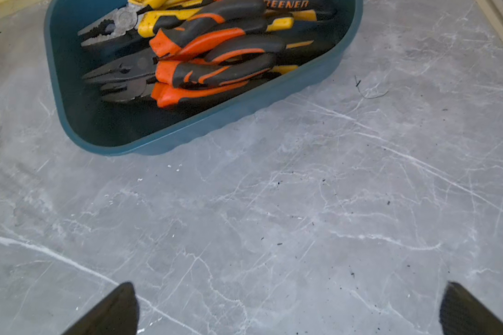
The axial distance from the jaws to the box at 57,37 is 19.7 cm.
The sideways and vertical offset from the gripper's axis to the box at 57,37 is 19.0 cm to the left and 3.2 cm up.
